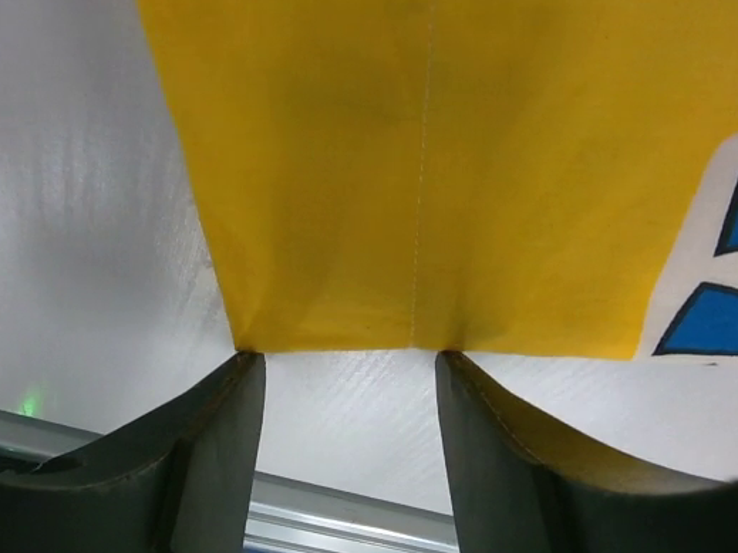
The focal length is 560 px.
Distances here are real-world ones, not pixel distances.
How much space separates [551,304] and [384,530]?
6.48 inches

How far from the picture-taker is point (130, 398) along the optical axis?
0.568 ft

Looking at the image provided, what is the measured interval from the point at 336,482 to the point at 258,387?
0.306ft

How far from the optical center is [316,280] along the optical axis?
0.127 metres

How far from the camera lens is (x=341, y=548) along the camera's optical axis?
0.875 feet

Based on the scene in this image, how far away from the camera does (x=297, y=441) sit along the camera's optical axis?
188mm

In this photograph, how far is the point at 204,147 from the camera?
10.1cm

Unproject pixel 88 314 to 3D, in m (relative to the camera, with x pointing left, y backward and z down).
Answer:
(0.073, -0.141, 0.010)

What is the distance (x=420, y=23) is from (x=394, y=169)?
0.027 m

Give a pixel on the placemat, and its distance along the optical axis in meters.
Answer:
(452, 131), 0.097 meters

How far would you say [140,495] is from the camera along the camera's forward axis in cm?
6.3

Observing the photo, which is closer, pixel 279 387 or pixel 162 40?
pixel 162 40

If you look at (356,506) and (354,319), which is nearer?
(354,319)

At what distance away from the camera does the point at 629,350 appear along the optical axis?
5.52 inches

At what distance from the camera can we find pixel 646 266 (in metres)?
0.118

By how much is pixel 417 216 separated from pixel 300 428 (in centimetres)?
9.9

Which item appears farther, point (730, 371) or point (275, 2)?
point (730, 371)

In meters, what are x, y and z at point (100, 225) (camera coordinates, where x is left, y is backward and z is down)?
(0.058, -0.117, -0.011)
